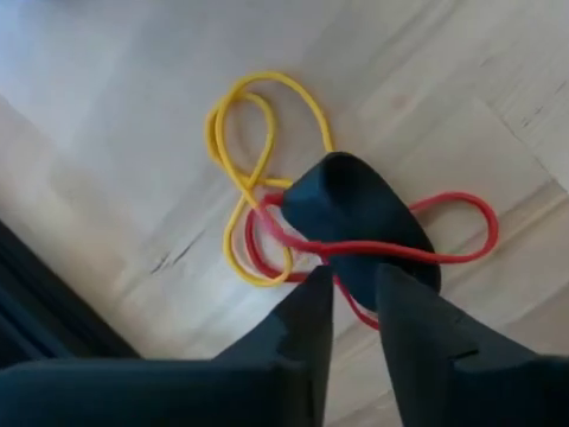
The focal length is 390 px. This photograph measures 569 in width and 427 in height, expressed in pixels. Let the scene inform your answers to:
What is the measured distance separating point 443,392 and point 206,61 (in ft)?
0.373

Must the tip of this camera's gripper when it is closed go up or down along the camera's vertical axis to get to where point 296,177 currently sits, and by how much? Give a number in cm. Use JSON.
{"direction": "up", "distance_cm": 3.2}

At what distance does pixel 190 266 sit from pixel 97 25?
8.9cm

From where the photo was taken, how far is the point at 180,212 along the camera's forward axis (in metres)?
0.148

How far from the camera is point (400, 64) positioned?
0.107 m

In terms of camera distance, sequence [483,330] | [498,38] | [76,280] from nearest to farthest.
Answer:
1. [483,330]
2. [498,38]
3. [76,280]

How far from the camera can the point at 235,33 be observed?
0.394 feet

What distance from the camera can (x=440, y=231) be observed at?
11.7 cm

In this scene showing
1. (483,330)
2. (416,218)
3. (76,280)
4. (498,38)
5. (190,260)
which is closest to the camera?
(483,330)

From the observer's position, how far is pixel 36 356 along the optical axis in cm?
17.0

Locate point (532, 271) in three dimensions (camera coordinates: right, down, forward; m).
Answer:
(0.077, 0.018, 0.111)

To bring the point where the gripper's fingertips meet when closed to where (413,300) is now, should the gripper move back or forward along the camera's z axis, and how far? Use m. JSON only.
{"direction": "back", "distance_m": 0.029}

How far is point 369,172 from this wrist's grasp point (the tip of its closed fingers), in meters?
0.032

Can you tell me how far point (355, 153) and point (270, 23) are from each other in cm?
4.6

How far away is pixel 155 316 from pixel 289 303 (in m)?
0.109

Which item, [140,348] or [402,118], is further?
[140,348]

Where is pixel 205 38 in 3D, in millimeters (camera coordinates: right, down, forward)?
(-24, -55, 124)

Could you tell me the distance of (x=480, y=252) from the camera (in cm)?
11.4

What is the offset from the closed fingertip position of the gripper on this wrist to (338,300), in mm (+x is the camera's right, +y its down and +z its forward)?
(-2, 11, 29)

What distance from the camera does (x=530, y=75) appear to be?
0.096m

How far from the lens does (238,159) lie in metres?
0.133

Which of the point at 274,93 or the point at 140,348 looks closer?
the point at 274,93

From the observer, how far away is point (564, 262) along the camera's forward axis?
0.352ft

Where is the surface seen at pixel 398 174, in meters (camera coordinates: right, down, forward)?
(0.036, -0.012, 0.116)

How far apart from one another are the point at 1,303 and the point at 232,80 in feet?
0.438

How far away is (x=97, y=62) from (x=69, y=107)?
22mm

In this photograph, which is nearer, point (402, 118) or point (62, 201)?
point (402, 118)
